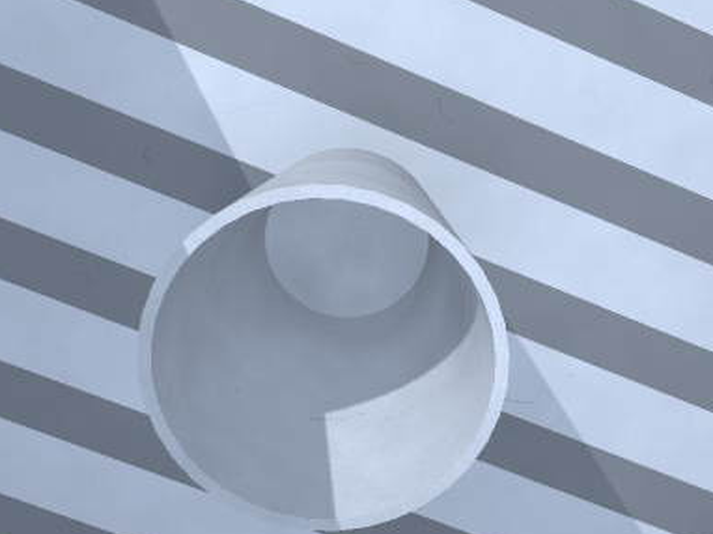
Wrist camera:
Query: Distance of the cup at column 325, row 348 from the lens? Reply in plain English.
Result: The cup at column 325, row 348 lies at roughly 0.321 m from the camera.
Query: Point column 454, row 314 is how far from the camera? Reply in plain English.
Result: Point column 454, row 314 appears at a camera distance of 0.284 m.
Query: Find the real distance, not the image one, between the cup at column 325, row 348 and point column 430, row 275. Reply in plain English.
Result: Measured in 3D, the distance from the cup at column 325, row 348 to point column 430, row 275 is 0.038 m.
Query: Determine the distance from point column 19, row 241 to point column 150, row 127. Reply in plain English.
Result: From point column 19, row 241 to point column 150, row 127 it is 0.056 m.
